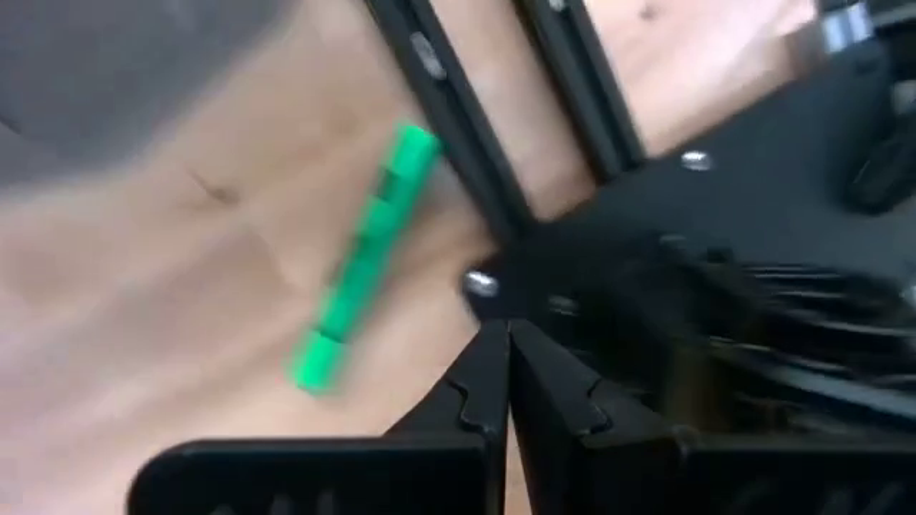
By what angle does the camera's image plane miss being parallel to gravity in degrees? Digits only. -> 76
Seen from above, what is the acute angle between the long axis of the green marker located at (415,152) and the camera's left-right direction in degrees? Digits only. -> 63
